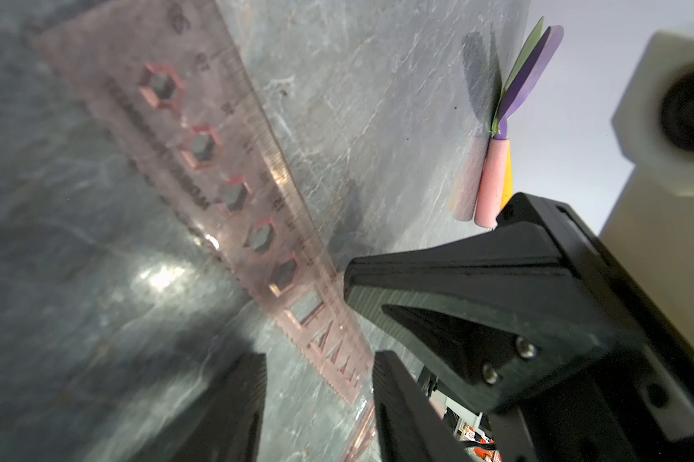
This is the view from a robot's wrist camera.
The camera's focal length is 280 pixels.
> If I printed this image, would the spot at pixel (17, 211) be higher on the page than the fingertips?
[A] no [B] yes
B
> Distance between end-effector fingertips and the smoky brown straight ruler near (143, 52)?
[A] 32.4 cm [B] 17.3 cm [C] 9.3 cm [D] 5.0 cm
C
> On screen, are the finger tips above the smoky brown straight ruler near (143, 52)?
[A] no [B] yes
A
